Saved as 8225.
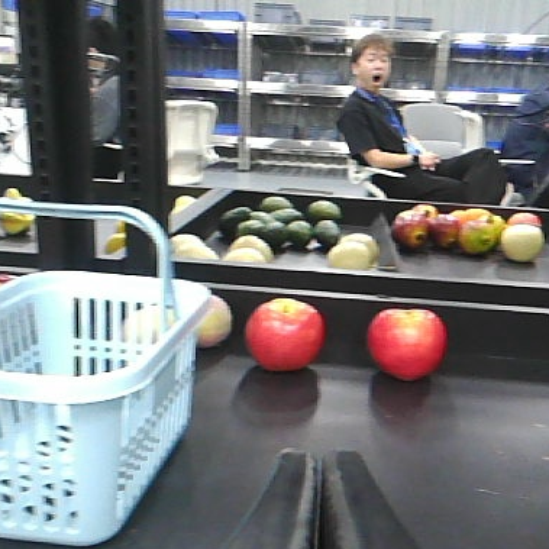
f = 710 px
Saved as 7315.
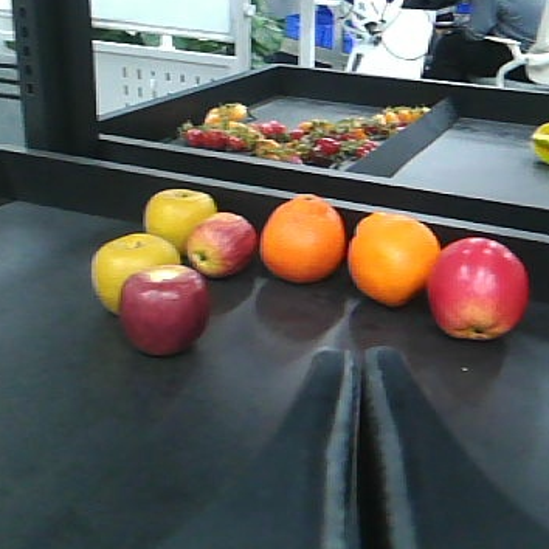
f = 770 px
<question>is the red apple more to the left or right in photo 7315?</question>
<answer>right</answer>
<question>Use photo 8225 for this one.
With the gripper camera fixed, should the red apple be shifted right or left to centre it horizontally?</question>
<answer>left</answer>
